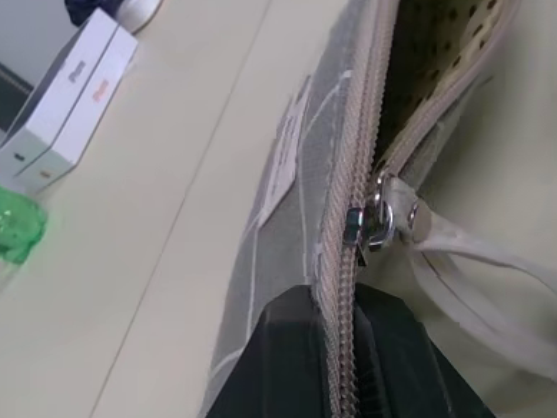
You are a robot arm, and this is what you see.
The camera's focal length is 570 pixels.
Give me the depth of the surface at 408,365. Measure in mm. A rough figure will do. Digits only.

69

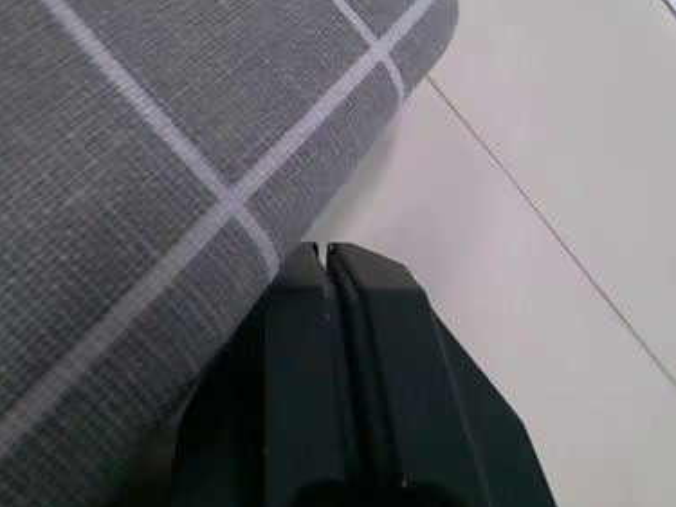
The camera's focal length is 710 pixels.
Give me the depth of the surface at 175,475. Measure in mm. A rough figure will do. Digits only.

56

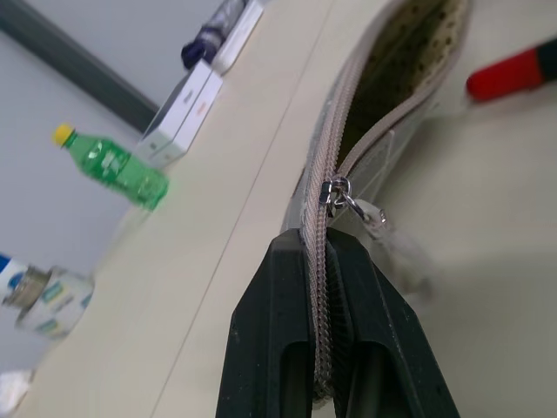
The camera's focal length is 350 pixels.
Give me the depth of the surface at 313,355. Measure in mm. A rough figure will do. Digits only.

60

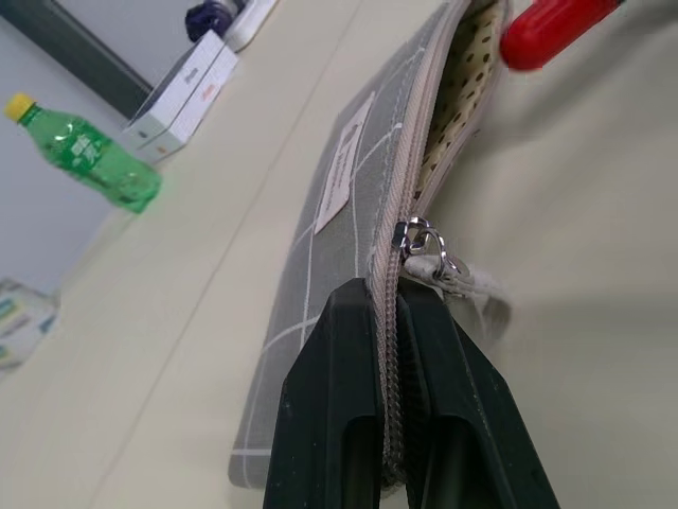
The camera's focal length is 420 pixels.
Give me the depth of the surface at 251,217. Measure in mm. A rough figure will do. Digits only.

296

